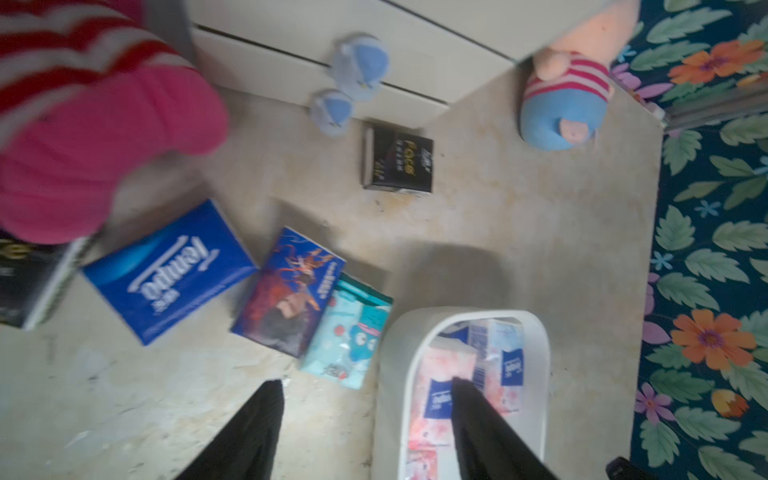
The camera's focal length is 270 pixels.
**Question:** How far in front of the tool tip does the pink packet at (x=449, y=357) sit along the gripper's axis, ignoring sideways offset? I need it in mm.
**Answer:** 80

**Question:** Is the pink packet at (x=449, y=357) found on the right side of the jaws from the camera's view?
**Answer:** Yes.

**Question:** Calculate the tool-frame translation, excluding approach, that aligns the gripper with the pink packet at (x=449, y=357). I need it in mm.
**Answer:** right 58 and down 75

